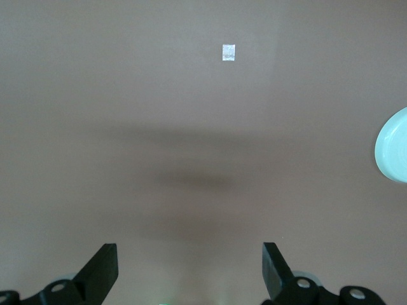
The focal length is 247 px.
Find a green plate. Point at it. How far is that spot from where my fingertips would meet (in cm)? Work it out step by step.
Where the fingertips would meet: pixel (190, 248), depth ≈ 16.4 cm
Green plate: pixel (394, 152), depth ≈ 52.0 cm
Forward = object depth − fingertip depth = 52.0 − 16.4 = 35.6 cm
Right of the fingertips ≈ 41.2 cm
Down from the fingertips ≈ -6.7 cm
Total distance = √(forward² + right² + down²) = √(35.6² + 41.2² + (-6.7)²) = 54.9 cm
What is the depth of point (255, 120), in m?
0.516
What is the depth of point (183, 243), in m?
0.603
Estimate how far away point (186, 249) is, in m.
0.608
